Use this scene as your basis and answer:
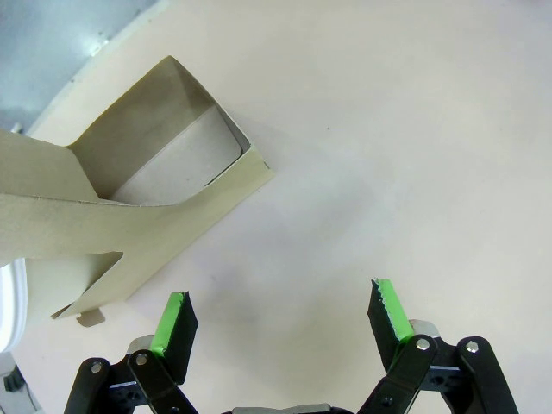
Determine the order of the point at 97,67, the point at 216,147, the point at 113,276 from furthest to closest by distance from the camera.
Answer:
1. the point at 97,67
2. the point at 216,147
3. the point at 113,276

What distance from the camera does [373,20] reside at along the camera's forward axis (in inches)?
9.53

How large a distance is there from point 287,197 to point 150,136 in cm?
11.8

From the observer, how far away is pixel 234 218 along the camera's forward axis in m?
0.24

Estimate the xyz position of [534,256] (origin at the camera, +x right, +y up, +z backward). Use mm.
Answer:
(228, -40, -206)

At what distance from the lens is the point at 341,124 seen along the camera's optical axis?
0.785 ft

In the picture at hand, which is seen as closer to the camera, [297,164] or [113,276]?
[113,276]

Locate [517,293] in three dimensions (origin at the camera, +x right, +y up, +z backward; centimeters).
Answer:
(20.9, -7.1, -20.7)

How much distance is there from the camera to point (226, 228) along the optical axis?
0.24m

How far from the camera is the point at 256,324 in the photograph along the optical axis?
236 mm

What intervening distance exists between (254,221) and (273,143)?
64 millimetres

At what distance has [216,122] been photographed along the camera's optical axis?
0.832ft

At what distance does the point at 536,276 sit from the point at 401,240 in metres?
0.14

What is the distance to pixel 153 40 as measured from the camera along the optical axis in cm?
27.2

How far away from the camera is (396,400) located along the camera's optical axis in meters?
0.07

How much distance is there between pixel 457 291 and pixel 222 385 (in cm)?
20.9

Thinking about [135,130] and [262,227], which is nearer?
[135,130]

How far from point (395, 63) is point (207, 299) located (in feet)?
0.84

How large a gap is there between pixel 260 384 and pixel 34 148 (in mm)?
234

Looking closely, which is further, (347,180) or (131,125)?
(347,180)

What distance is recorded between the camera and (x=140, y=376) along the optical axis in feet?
0.26

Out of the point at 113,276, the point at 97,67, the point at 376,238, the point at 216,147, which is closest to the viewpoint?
the point at 113,276

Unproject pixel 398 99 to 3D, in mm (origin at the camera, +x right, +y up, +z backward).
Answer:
(102, 93, -234)
